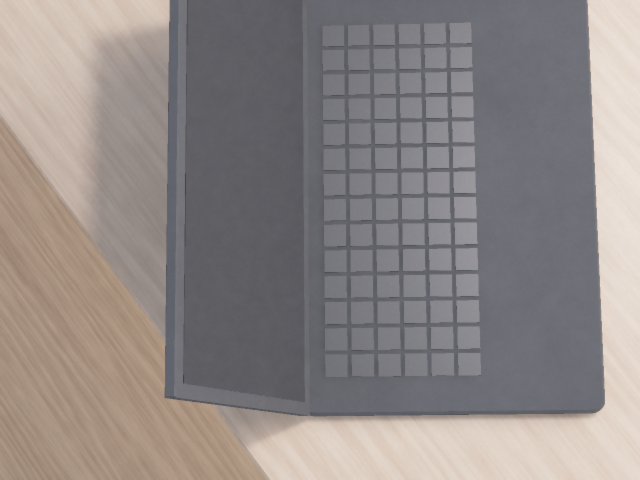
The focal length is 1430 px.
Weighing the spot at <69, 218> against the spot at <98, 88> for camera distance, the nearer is the spot at <98, 88>.
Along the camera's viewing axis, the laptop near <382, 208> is 104.5 cm out.
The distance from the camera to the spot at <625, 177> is 105.4 cm.
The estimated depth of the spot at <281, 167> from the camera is 100.9 cm.
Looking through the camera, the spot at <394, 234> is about 104.1 cm away.
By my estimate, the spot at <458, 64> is 106.2 cm from the camera.
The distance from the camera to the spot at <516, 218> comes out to 104.0 cm.
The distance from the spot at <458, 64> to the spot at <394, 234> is 13.7 cm.
